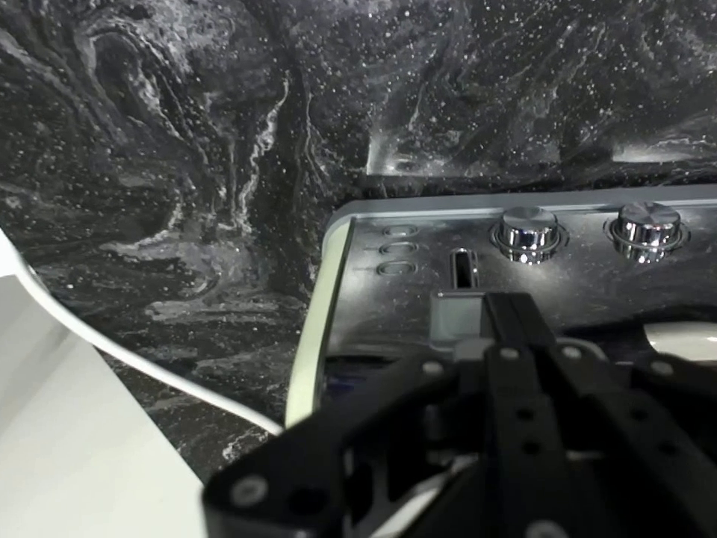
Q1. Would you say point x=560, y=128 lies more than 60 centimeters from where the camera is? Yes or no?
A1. No.

